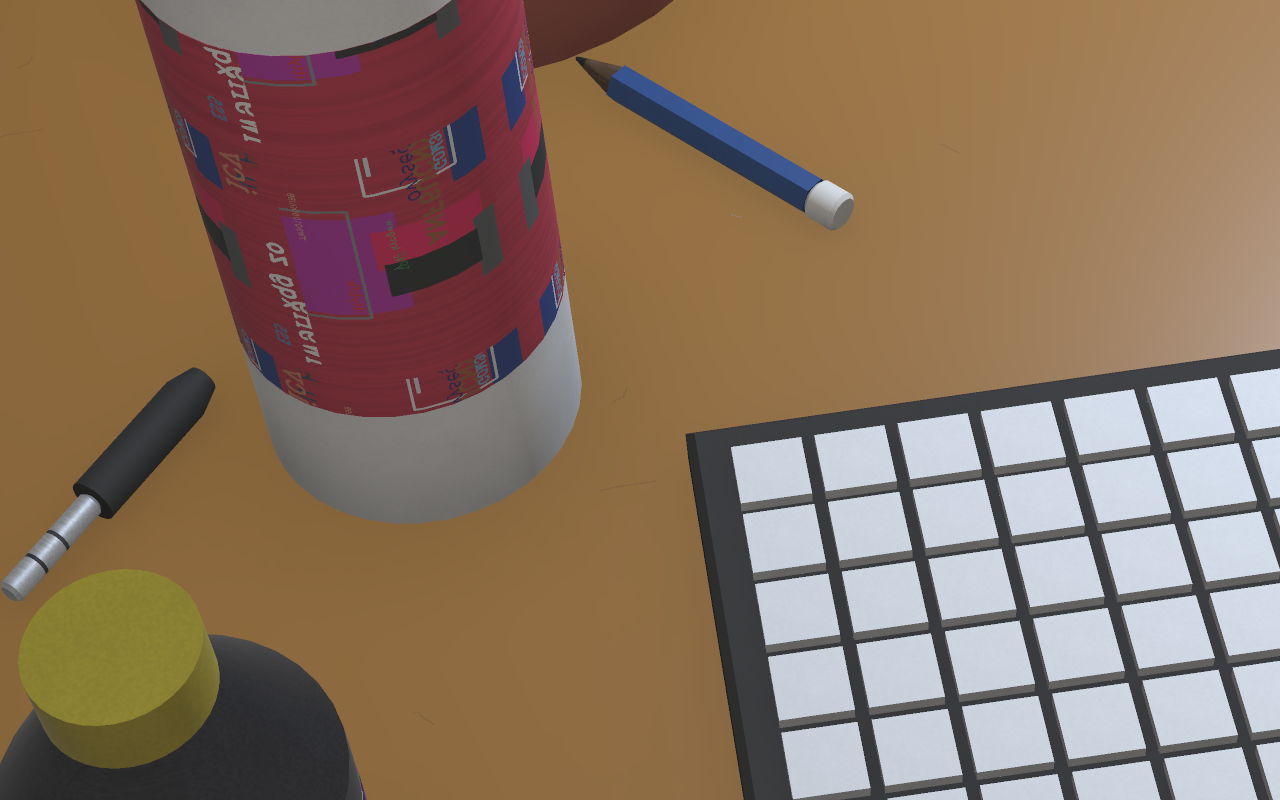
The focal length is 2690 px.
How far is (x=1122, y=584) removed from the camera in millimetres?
575

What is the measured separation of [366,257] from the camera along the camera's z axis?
55.0cm

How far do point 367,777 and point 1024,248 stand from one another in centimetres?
20.9

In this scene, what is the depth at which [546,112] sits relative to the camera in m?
0.702

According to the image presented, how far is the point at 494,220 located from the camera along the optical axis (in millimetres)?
560

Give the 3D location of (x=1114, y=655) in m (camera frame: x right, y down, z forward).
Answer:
(0.100, 0.054, 0.564)

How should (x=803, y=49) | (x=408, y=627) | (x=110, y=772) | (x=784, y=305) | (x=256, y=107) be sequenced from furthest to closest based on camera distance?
1. (x=803, y=49)
2. (x=784, y=305)
3. (x=408, y=627)
4. (x=256, y=107)
5. (x=110, y=772)

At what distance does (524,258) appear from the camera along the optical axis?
0.578 metres

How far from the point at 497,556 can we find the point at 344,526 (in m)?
0.038

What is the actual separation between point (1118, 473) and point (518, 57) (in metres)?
0.163

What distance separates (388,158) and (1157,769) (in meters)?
0.199

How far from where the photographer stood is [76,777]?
1.441 feet

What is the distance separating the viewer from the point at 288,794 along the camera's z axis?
0.451 meters

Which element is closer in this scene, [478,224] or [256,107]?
[256,107]

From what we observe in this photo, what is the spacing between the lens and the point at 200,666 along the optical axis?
43.0 cm

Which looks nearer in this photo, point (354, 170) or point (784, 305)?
point (354, 170)

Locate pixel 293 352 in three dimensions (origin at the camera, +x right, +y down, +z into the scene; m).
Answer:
(-0.075, -0.010, 0.581)
